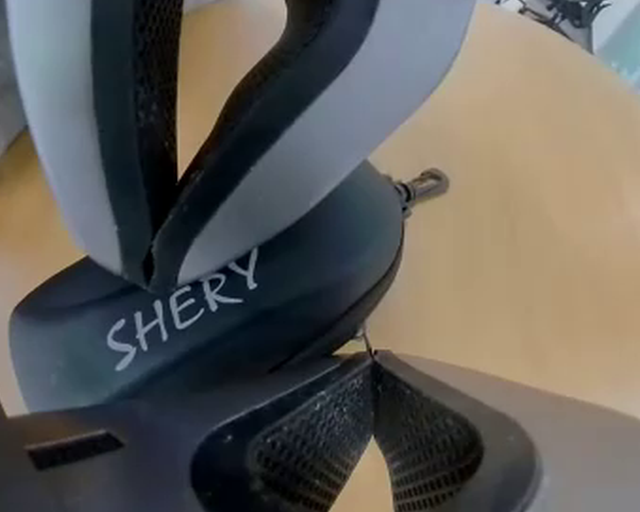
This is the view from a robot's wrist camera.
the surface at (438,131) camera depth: 0.17 m
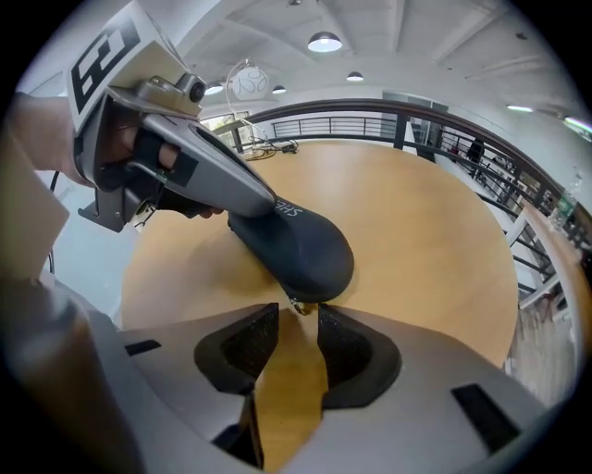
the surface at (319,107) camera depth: 0.69 m
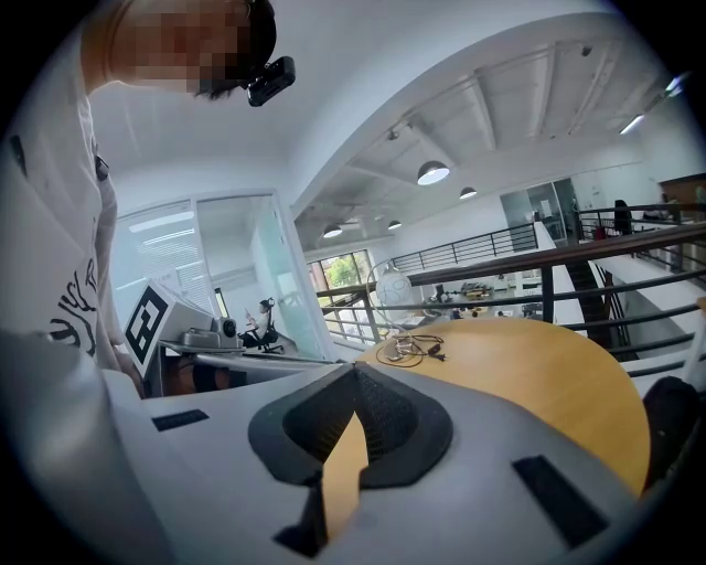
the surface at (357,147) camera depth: 1.17 m
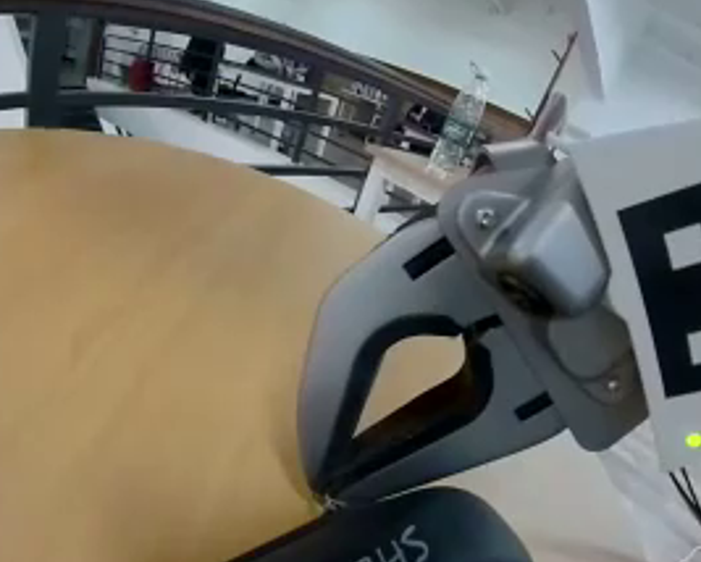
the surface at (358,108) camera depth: 3.73 m
